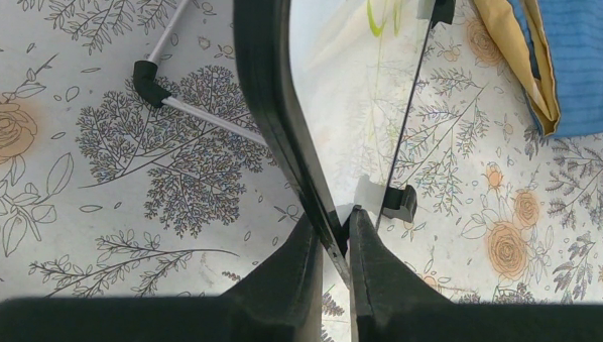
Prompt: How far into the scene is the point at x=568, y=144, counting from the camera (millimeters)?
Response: 359 millimeters

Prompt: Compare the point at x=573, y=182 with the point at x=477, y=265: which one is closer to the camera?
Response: the point at x=477, y=265

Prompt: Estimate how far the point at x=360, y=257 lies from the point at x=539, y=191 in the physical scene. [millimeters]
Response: 293 millimeters

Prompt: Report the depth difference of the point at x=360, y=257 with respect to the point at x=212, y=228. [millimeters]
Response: -131 millimeters

